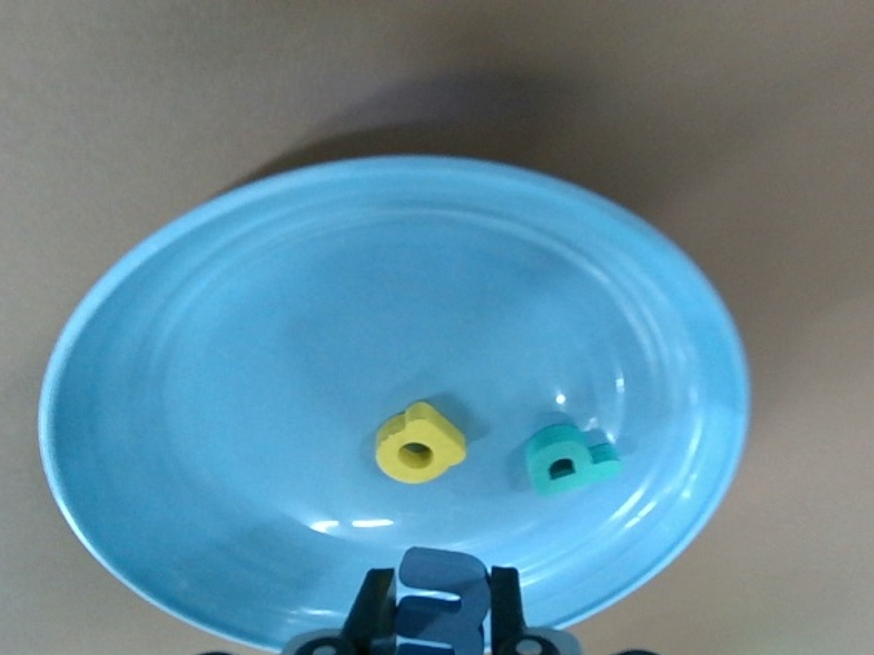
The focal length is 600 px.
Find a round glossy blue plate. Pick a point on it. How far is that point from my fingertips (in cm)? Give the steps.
Where the fingertips would meet: pixel (440, 602), depth ≈ 16.4 cm
Round glossy blue plate: pixel (167, 463), depth ≈ 18.0 cm
Forward = object depth − fingertip depth = 18.0 − 16.4 = 1.6 cm
Right of the fingertips ≈ -8.4 cm
Down from the fingertips ≈ -3.6 cm
Straight-line distance = √(forward² + right² + down²) = √(1.6² + (-8.4)² + (-3.6)²) = 9.3 cm
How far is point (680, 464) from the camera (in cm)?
19.8
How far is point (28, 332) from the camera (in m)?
0.16
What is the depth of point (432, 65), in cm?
13.6
